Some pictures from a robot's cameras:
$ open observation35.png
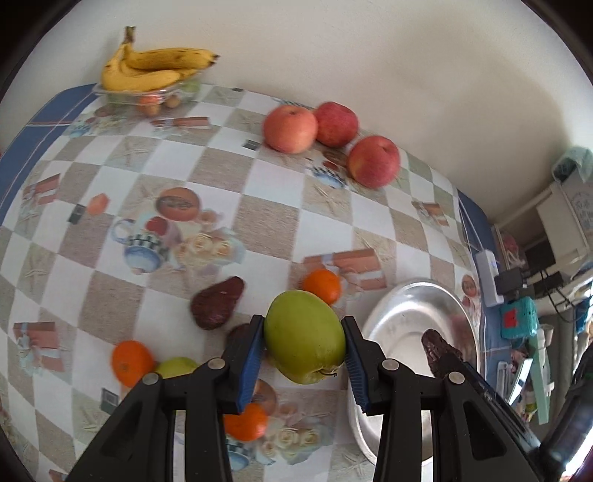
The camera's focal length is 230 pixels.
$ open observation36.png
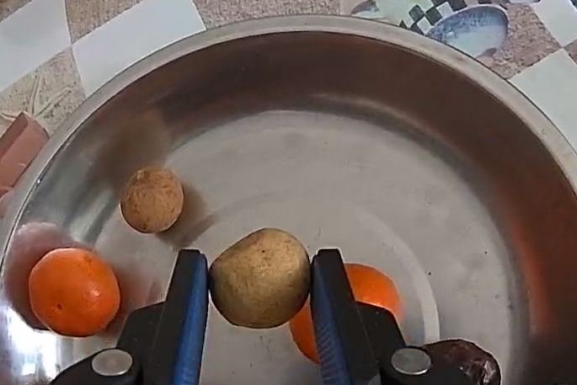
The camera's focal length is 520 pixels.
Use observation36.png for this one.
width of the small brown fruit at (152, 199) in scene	25 mm
